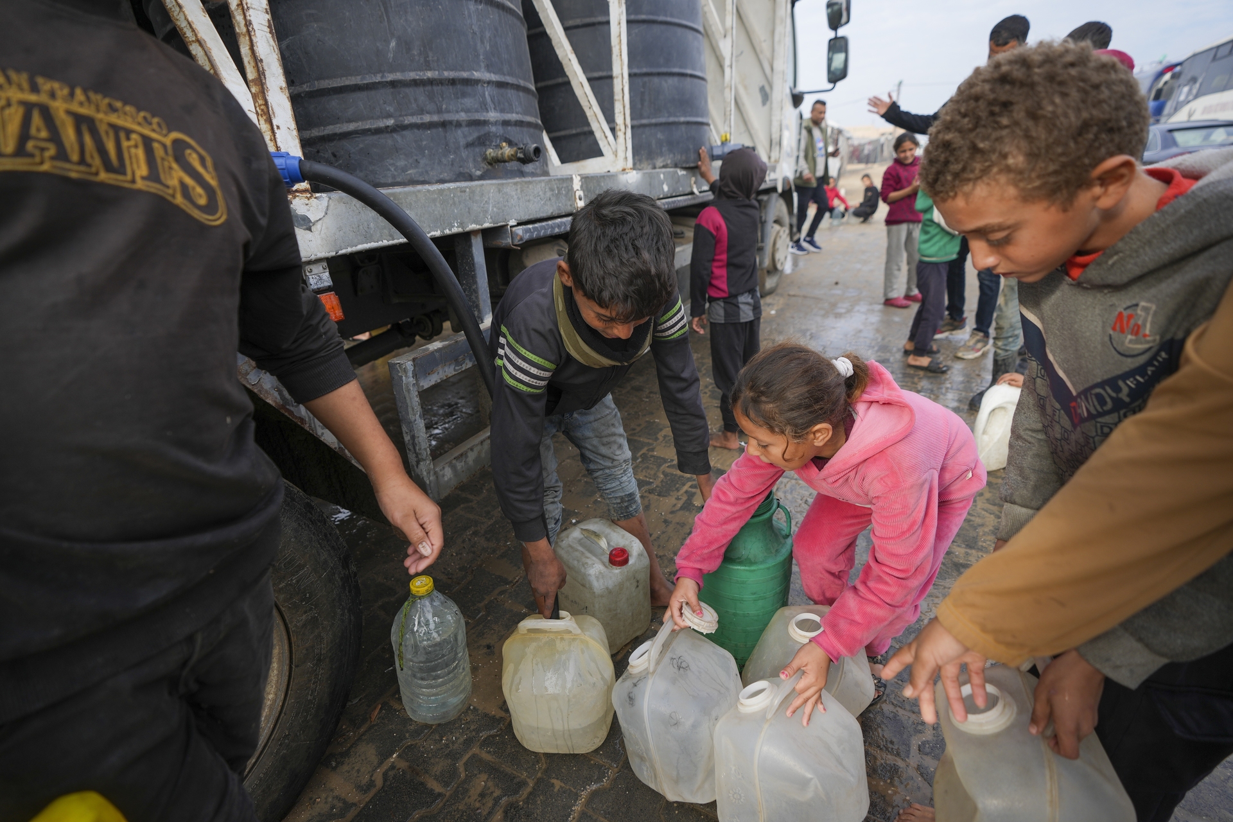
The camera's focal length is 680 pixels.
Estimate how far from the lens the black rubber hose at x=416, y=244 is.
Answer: around 1523 millimetres
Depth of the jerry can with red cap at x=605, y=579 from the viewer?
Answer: around 1650 millimetres
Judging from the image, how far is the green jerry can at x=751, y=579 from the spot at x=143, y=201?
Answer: around 1246 millimetres
